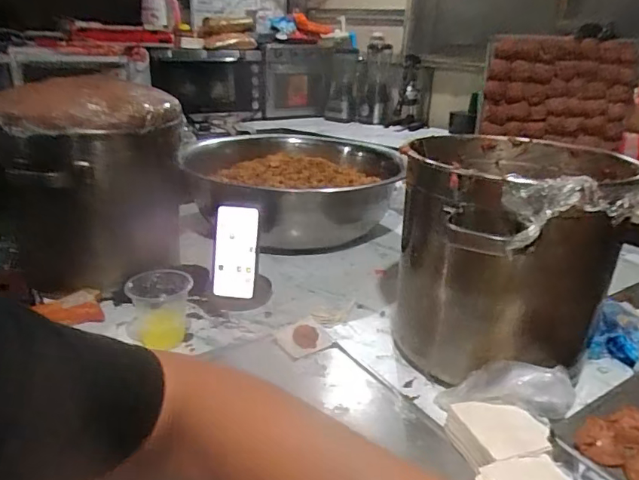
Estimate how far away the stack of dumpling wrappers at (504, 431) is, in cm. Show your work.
Edges: (444, 428), (549, 429)
True size ~ 11.7 cm
Size in pixels = sqrt((549 - 444)**2 + (429 - 428)**2) = 105 px
Focal length ~ 490 px
Depth = focal length * true size / size in pixels = 490 * 11.7 / 105 = 54.6 cm
